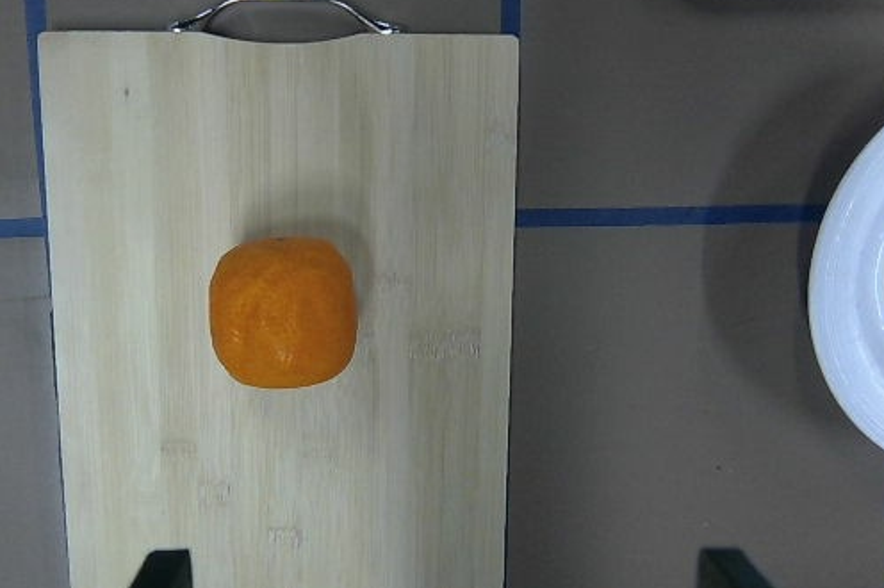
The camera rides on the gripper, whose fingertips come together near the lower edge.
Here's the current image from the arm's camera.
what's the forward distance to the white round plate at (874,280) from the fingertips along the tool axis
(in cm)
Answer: ~28.7 centimeters
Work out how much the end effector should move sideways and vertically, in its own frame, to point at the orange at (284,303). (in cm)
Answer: left by 5.4 centimeters and up by 2.2 centimeters
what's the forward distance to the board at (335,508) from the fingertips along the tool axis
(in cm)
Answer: ~28.6 centimeters
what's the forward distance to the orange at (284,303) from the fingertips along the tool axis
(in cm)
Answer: ~20.9 centimeters
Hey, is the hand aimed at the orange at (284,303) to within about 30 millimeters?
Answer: no
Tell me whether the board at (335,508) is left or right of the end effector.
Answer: left
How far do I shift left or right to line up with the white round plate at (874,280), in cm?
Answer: right by 25.3 centimeters
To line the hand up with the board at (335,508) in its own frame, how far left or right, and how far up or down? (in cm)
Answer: left by 3.6 centimeters and down by 10.4 centimeters
